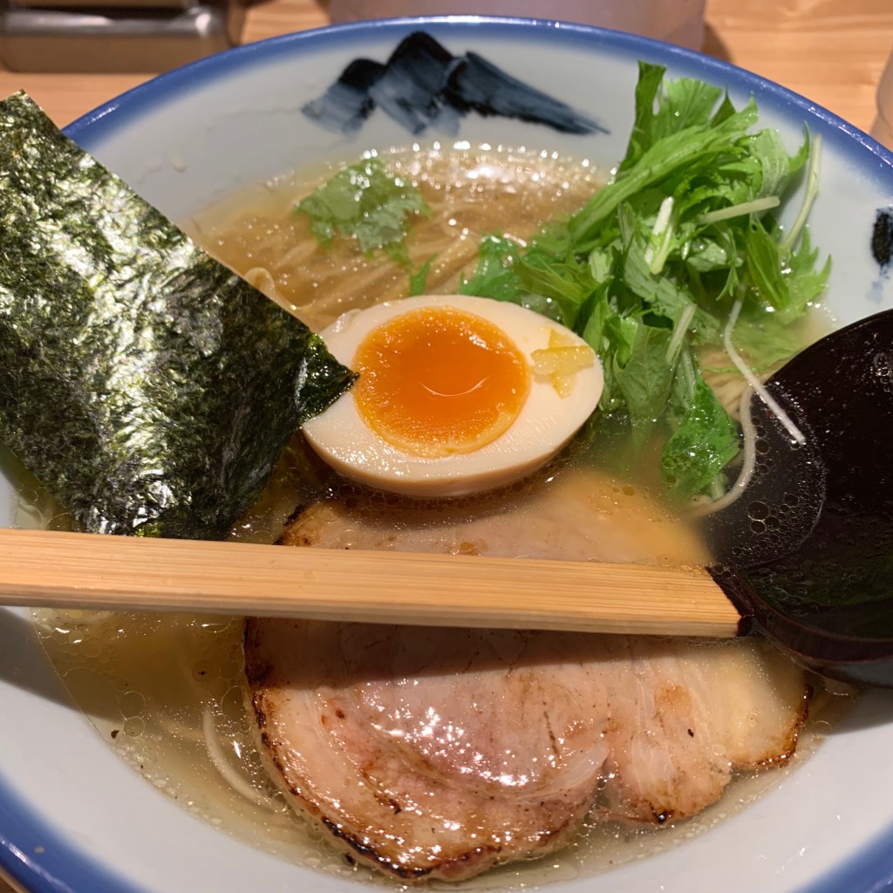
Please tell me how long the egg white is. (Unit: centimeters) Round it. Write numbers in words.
Six centimetres.
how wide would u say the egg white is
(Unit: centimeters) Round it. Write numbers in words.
Four centimetres.
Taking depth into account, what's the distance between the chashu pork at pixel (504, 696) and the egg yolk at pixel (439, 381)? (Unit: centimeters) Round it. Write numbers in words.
Six centimetres.
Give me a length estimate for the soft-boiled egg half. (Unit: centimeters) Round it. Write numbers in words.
Six centimetres.
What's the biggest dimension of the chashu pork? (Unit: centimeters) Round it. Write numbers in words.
Nine centimetres.
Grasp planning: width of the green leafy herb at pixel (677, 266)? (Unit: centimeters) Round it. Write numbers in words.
Seven centimetres.
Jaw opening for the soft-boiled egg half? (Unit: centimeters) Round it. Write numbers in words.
Four centimetres.
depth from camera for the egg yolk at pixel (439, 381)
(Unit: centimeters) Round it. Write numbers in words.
Twenty-three centimetres.
